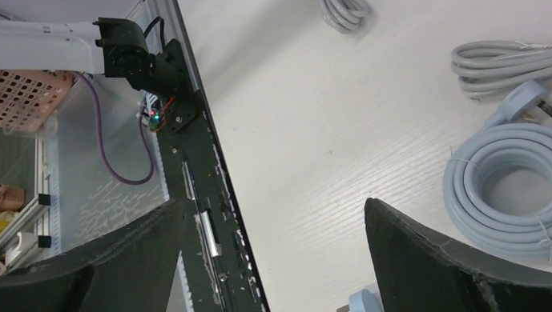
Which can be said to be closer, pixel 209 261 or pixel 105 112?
pixel 209 261

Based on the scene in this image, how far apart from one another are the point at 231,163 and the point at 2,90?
0.68 meters

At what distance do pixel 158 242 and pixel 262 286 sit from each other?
1.109 ft

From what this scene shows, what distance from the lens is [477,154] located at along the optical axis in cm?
28.8

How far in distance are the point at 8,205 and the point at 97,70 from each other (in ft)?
9.83

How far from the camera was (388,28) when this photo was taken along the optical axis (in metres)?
0.41

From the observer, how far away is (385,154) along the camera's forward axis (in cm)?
37.3

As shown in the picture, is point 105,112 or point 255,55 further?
point 105,112

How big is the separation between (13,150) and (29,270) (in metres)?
4.37

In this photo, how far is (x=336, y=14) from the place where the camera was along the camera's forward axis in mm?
421

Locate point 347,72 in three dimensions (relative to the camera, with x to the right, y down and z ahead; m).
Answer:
(0.088, -0.103, 0.429)

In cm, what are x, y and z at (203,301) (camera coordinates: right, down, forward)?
(-9.7, 19.7, 46.2)

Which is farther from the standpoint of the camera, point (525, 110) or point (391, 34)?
point (391, 34)

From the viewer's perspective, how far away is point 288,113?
46.7 cm

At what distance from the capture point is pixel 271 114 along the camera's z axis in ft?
1.58

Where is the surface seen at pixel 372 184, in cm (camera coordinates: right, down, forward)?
(10.5, 3.1, 37.3)

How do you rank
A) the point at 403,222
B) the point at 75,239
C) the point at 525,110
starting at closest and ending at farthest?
the point at 403,222 < the point at 525,110 < the point at 75,239

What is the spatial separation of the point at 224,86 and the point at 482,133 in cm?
37.9

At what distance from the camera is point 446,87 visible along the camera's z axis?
0.35m

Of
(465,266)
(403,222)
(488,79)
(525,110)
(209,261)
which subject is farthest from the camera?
(209,261)

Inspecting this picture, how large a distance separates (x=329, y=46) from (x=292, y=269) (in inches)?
11.22

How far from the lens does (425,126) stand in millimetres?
356

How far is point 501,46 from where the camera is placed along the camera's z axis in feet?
1.05
